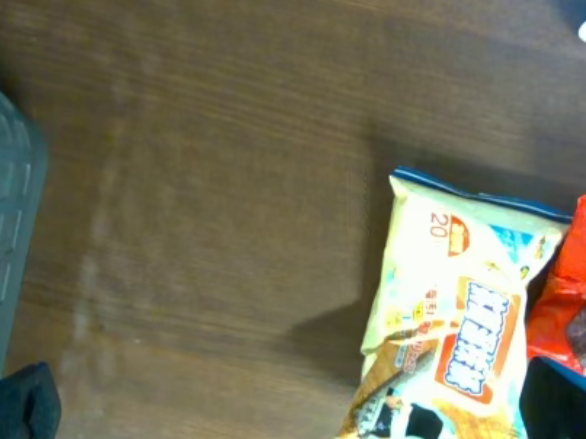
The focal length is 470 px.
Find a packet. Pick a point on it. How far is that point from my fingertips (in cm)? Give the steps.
Where the fingertips would meet: pixel (289, 385), depth ≈ 9.5 cm
Packet: pixel (432, 426), depth ≈ 31.3 cm
Forward = object depth - fingertip depth = 31.3 - 9.5 = 21.8 cm
Right of the fingertips ≈ 9.3 cm
Down from the fingertips ≈ 10.5 cm
Straight-line distance = sqrt(forward^2 + right^2 + down^2) = sqrt(21.8^2 + 9.3^2 + 10.5^2) = 25.9 cm
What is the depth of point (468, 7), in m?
0.34
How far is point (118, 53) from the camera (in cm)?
34.6
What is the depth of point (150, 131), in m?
0.35
